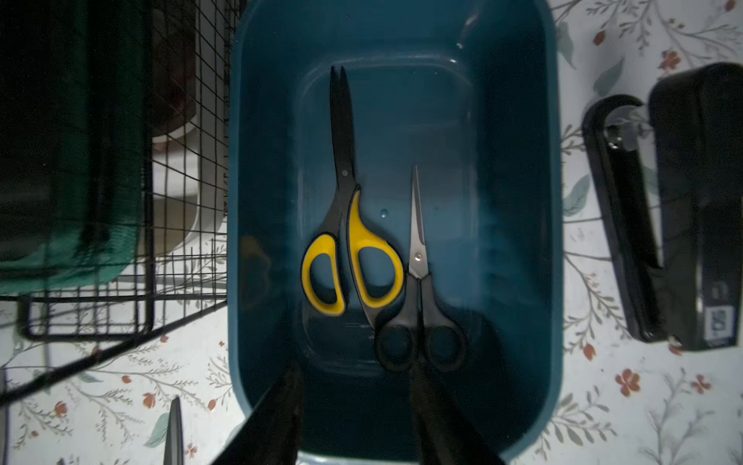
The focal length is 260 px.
In the photo, does the storage box @ column 518, row 201 appear to the left of the hand? Return a boolean. false
How far would the fingers have to move in a straight line to touch the yellow-and-black scissors @ column 350, row 241? Use a full sentence. The straight-line distance between the gripper tips and the yellow-and-black scissors @ column 350, row 241 is 103 millimeters.
How much approach distance remains between the fingertips and the small black scissors @ column 418, row 305? Use a full sentence. The gripper's remaining advance to be level with the small black scissors @ column 418, row 305 is 81 millimeters.
How far in front of the tool tip does the storage box @ column 518, row 201 sit along the approach axis, ignoring sideways offset? Use a full sentence. To be level with the storage box @ column 518, row 201, the gripper must still advance 84 millimeters.
To point my fingers straight at the storage box @ column 518, row 201, up or down in my image? Use a full sentence. The gripper, to aim squarely at the storage box @ column 518, row 201, must move in the image up.
Does the direction the gripper faces take it within 30 millimeters of the small black scissors @ column 418, row 305? Return a boolean. false
